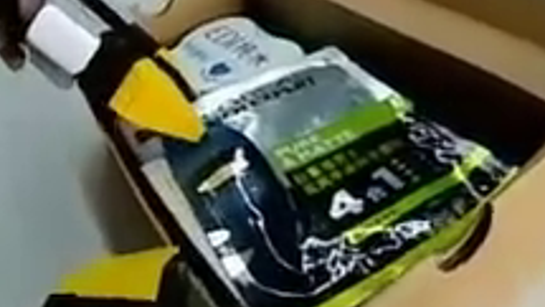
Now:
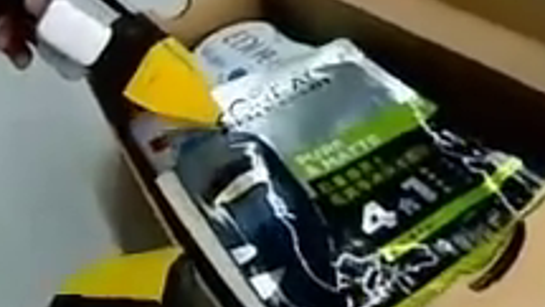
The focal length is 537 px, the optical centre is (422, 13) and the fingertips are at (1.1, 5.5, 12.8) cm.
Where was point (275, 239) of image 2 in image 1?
[246, 224]
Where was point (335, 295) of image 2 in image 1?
[299, 275]
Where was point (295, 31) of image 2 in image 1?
[274, 26]
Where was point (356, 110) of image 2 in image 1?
[335, 107]
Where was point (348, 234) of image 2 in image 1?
[316, 219]
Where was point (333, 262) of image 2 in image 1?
[300, 245]
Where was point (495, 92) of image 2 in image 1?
[469, 86]
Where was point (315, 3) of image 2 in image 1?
out of view
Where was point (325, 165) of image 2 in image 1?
[300, 158]
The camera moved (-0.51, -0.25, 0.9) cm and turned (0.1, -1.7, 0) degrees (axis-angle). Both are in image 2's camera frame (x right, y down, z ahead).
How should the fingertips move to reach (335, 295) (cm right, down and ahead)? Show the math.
Match in image 1: (299, 275)
Lens distortion: too large to triangulate
Depth by eye ≈ 16.3 cm
Right of the camera ≈ -2.9 cm
Down from the camera ≈ 9.6 cm
From the fingertips = (right, down, depth) − fingertips = (-2.9, 9.6, 16.3) − (1.1, 5.5, 12.8) = (-4.0, 4.1, 3.5) cm
Would closing now pinch that exact spot? no
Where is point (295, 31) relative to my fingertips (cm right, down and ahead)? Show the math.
Match in image 1: (274, 26)
Lens distortion: small
With the camera's turn undone = (274, 26) rotated by (-0.1, 1.7, 0) degrees = (291, 27)
Disparity in x = 291 − 295 = -4 px, too small to triangulate
Depth by eye ≈ 36.2 cm
Right of the camera ≈ -8.8 cm
Down from the camera ≈ 1.2 cm
From the fingertips = (right, down, depth) − fingertips = (-8.8, 1.2, 36.2) − (1.1, 5.5, 12.8) = (-9.9, -4.3, 23.4) cm
Would closing now pinch that exact spot? no
